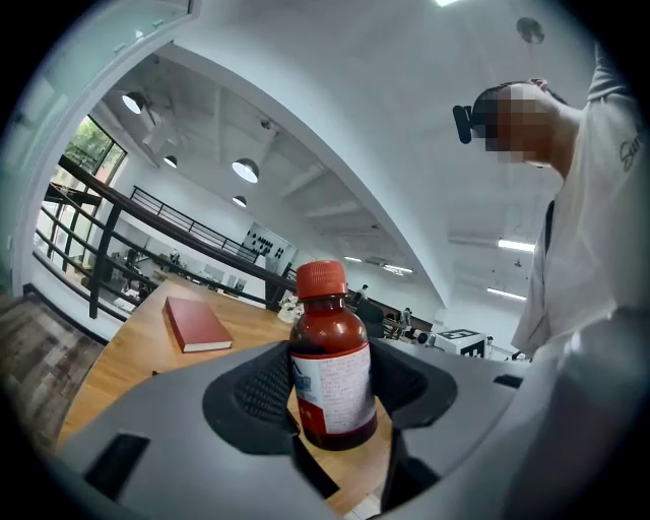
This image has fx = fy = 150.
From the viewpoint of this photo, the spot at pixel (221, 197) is 513.3 centimetres away.
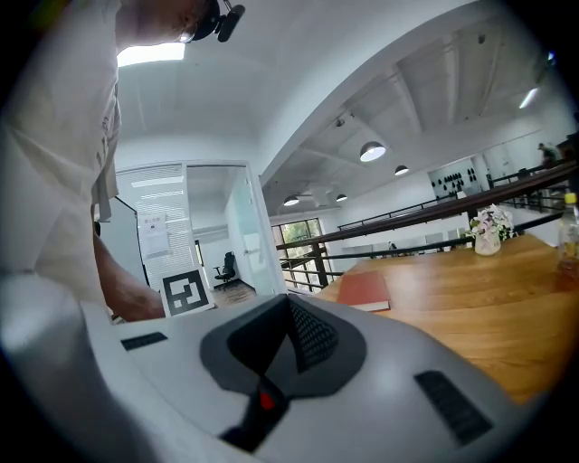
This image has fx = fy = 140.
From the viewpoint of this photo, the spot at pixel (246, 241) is 244.2 centimetres away.
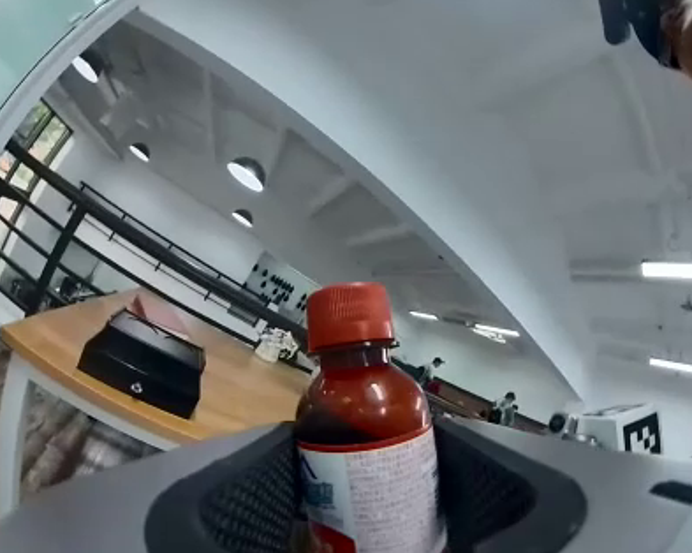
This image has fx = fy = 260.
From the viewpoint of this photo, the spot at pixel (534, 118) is 203.0 centimetres away.
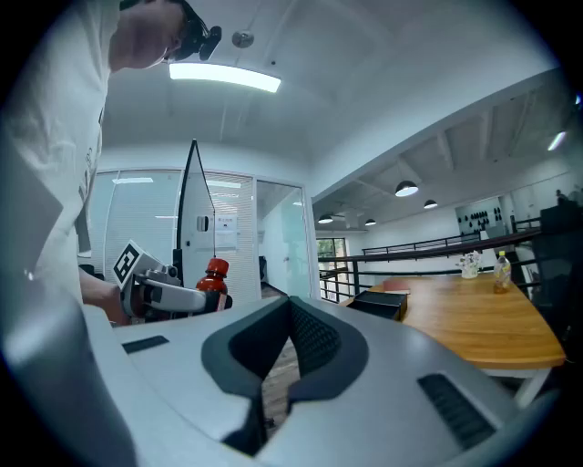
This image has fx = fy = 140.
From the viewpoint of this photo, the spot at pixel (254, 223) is 198.6 centimetres away.
